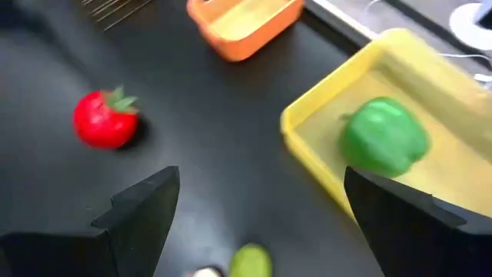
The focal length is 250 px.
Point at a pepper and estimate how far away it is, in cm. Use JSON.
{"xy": [383, 145], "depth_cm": 24.2}
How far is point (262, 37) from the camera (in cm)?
33.4
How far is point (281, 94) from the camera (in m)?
0.34
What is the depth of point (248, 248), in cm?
25.1
